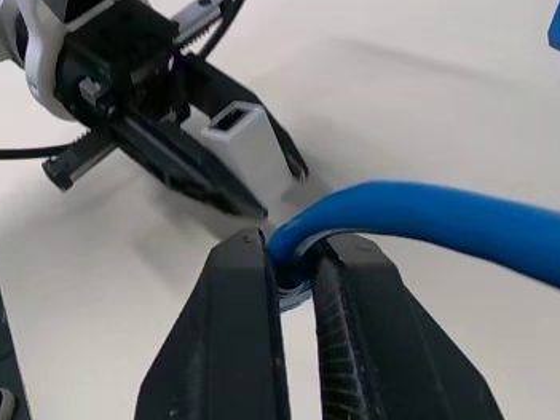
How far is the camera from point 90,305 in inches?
10.85

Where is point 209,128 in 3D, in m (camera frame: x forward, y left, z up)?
(0.221, 0.025, 0.029)

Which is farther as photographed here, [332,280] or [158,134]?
[158,134]

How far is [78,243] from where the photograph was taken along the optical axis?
31.0 centimetres

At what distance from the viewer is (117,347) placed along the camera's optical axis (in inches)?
9.94

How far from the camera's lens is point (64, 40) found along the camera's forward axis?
23.4 centimetres

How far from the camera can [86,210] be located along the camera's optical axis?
0.327 m

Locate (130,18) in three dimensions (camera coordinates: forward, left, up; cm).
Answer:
(24.0, 5.9, 7.6)

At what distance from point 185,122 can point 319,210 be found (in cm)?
23.0

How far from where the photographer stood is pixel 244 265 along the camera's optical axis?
82 mm

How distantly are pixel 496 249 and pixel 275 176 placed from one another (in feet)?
0.537

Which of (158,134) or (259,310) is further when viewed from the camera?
(158,134)

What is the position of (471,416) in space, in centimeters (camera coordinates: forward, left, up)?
(6.6, -1.9, -2.1)

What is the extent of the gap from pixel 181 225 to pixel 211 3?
0.329 ft

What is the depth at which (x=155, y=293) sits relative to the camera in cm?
26.5

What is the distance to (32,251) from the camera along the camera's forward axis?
0.321 metres

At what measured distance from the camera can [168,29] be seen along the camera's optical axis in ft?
0.783

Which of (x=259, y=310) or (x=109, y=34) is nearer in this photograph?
(x=259, y=310)

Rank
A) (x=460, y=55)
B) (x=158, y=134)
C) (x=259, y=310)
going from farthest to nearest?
(x=460, y=55) > (x=158, y=134) > (x=259, y=310)

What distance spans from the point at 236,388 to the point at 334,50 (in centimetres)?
30.0

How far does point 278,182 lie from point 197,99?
0.058 metres

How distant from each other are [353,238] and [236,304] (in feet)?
0.078

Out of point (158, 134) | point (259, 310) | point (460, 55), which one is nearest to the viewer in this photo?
point (259, 310)
